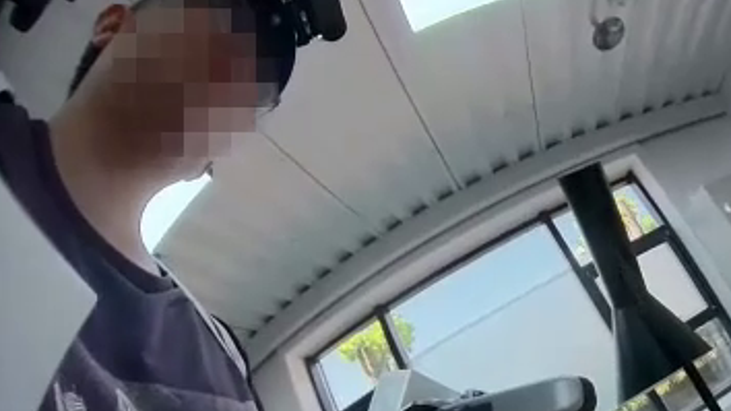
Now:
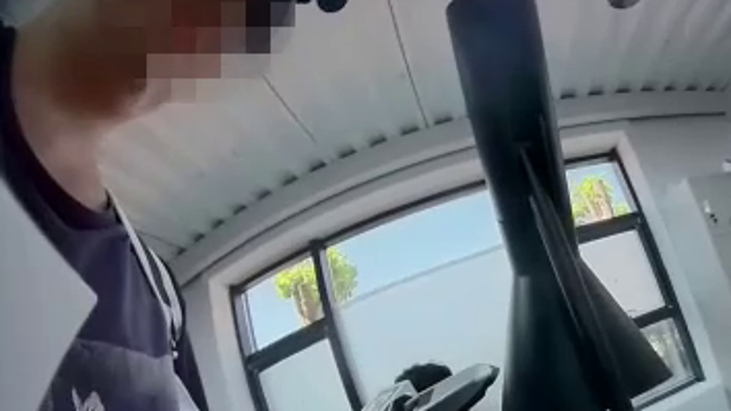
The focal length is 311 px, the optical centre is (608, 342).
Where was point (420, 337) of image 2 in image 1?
[489, 376]
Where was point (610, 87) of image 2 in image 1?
[614, 117]
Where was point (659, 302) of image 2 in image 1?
[702, 305]
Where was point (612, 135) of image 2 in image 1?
[625, 160]
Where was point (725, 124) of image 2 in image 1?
[728, 123]
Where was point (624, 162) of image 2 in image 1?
[642, 181]
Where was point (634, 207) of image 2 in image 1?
[661, 221]
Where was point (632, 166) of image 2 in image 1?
[651, 184]
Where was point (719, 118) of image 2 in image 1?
[721, 119]
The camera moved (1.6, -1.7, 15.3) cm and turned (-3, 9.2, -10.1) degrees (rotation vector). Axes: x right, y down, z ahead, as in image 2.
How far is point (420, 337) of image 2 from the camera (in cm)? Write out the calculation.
Same point in image 1: (489, 376)
Lens distortion: too large to triangulate
Estimated depth ≈ 207.9 cm
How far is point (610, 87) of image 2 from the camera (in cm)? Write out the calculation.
Same point in image 1: (614, 117)
Lens distortion: too large to triangulate
Estimated depth ≈ 200.6 cm
